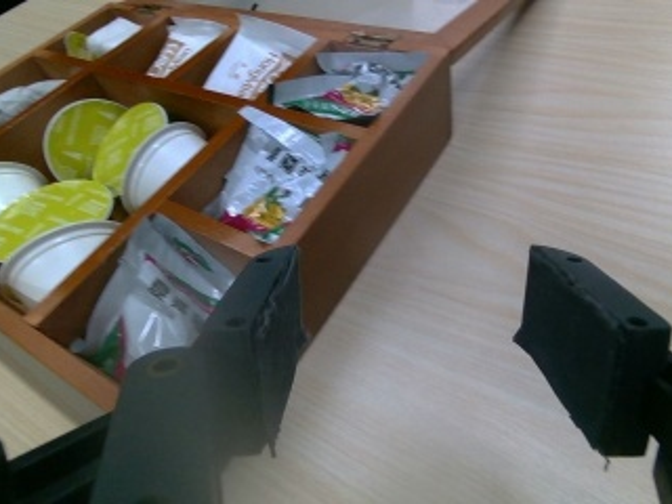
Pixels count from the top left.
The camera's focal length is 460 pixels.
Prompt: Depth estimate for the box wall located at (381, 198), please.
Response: Approx. 0.197 meters

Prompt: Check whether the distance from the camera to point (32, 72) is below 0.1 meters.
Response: No

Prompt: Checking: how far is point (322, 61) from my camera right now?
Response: Approx. 0.230 meters

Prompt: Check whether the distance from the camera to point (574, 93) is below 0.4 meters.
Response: Yes

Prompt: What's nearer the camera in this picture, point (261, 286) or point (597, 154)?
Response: Point (261, 286)

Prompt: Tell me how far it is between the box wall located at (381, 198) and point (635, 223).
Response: Approx. 0.111 meters

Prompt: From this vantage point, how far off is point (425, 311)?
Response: Approx. 0.186 meters

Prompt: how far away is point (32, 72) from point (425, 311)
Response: Approx. 0.293 meters

